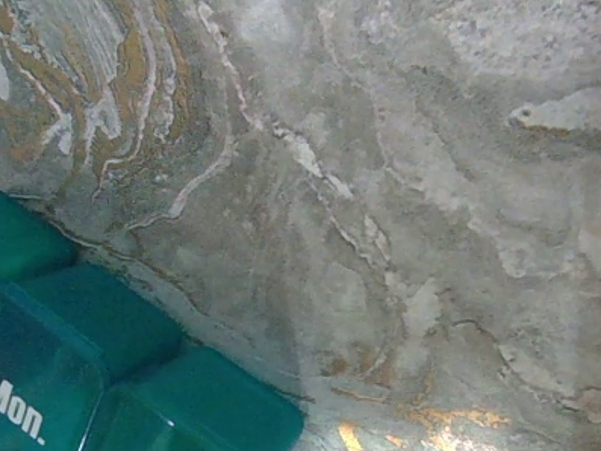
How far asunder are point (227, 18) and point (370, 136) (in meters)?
0.031

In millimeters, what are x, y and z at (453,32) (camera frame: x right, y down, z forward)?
(22, -28, 85)

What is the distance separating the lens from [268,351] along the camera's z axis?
0.109 meters

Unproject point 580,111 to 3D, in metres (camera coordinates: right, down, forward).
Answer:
(0.038, -0.016, 0.079)

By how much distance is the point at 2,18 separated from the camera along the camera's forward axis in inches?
4.87

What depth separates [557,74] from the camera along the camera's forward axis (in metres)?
0.079

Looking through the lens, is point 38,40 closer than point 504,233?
No

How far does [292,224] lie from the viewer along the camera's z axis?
0.335 feet

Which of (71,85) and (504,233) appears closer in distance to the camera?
(504,233)

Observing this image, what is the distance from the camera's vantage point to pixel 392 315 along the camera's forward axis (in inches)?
3.79

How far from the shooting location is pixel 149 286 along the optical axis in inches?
4.68

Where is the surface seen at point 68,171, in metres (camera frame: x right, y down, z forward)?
(-0.045, -0.010, 0.123)

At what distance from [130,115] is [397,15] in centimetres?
5.3

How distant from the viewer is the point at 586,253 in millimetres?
81

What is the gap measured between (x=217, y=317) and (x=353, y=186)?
38 millimetres

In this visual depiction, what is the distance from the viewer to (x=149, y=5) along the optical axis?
0.108 m

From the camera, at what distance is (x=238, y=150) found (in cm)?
10.5

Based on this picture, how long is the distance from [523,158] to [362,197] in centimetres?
2.6

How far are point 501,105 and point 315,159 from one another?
0.031 m

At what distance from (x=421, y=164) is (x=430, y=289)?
20mm

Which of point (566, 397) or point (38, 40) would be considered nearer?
point (566, 397)
